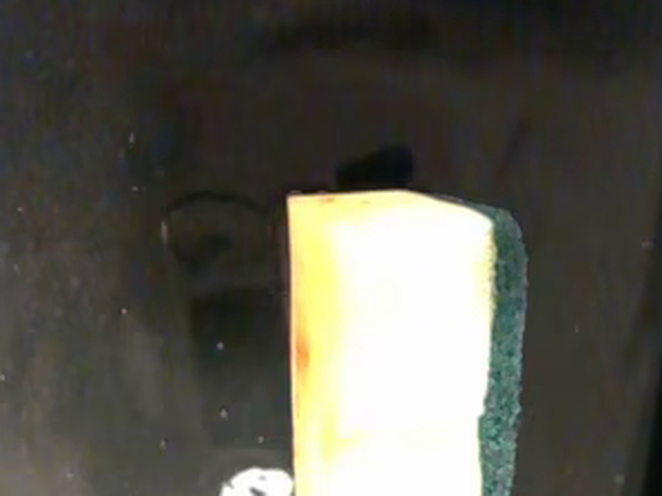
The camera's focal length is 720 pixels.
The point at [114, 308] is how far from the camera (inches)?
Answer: Maybe 7 in.
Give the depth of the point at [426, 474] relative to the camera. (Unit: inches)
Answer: It's about 4 in away.
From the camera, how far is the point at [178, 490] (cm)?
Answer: Its depth is about 17 cm.
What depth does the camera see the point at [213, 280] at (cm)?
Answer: Its depth is about 17 cm.
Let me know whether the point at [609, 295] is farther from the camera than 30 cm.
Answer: no
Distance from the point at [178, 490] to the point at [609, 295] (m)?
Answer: Just about 0.11 m.
